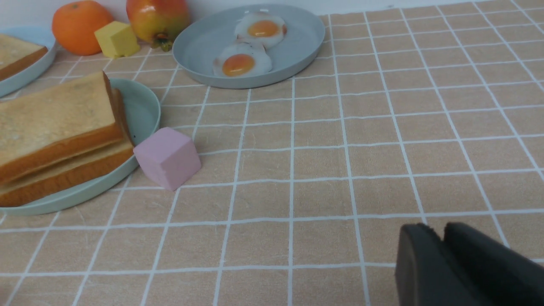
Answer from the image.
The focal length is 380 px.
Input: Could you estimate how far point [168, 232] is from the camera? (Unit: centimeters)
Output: 29.4 cm
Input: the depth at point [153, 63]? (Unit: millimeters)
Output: 493 mm
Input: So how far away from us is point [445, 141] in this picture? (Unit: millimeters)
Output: 332 mm
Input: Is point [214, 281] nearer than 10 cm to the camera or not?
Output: no
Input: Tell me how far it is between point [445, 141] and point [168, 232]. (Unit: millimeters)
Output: 240 mm
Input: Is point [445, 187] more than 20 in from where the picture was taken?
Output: no
